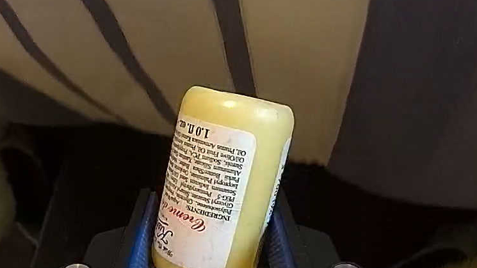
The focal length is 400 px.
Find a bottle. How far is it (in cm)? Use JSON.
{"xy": [230, 144], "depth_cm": 9.5}
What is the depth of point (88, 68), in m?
0.196
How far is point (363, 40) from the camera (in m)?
0.123
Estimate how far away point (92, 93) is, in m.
0.228
